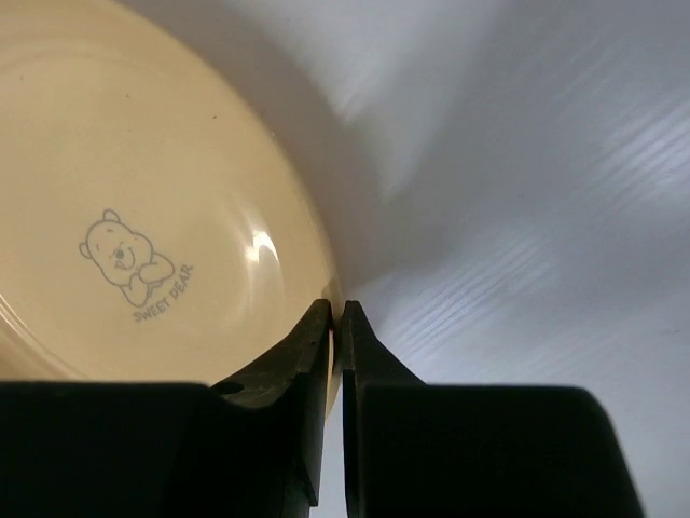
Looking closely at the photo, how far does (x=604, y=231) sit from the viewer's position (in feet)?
0.426

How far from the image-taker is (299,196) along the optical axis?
0.474 feet

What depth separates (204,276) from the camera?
0.543ft

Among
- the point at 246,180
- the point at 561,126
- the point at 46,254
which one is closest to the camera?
the point at 561,126

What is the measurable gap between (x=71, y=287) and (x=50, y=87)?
0.083m

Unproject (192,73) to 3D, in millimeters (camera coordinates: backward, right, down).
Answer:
(-134, -52, -58)

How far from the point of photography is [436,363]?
6.47 inches

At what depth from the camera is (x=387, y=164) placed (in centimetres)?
13.5

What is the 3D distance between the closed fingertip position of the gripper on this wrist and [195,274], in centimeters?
6.0

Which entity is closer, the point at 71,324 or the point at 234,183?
the point at 234,183

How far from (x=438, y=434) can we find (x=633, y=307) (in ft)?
0.451

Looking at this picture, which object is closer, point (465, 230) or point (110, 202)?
point (465, 230)

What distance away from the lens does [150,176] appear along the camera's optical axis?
15.2 centimetres

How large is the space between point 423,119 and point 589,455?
11.2 centimetres

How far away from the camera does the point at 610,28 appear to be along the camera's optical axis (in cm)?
10.8

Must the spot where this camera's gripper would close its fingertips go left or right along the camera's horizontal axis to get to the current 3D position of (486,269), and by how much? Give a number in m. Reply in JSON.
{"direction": "right", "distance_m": 0.051}

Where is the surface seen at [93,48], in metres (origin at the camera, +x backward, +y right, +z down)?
(-0.137, -0.086, -0.068)

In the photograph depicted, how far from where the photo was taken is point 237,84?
0.438ft

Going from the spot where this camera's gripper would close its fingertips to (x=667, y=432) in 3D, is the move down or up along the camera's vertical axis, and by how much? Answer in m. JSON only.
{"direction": "down", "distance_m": 0.047}

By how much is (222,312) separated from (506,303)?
0.109 meters

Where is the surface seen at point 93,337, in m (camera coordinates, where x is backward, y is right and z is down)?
(-0.193, -0.120, 0.037)

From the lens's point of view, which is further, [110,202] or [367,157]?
[110,202]

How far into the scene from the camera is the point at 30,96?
0.149 metres

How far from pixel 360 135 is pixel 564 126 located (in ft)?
0.195

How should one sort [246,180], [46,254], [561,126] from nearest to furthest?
[561,126]
[246,180]
[46,254]

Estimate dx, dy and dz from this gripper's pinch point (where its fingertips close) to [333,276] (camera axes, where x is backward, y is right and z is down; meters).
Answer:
(-0.005, -0.002, -0.012)

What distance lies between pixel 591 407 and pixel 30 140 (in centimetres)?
19.5
